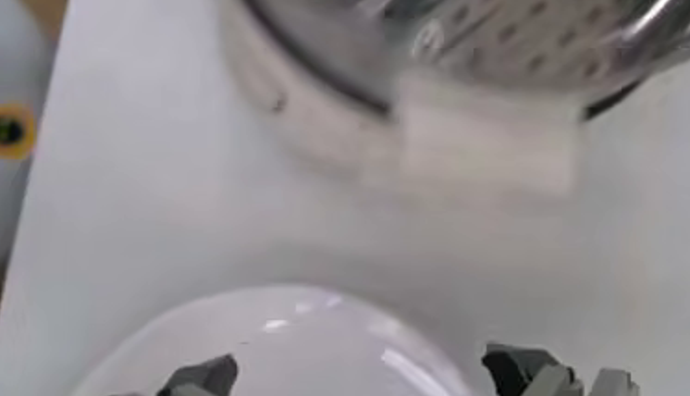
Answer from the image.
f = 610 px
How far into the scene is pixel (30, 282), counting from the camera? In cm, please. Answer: About 39.9 cm.
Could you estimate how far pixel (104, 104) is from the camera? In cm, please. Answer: About 43.5 cm.
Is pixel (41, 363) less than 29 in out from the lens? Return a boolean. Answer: True
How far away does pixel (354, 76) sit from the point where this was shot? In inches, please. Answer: About 11.8 in.
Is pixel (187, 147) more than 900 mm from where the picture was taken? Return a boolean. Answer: False
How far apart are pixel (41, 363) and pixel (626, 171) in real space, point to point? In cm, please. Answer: About 46.9 cm.
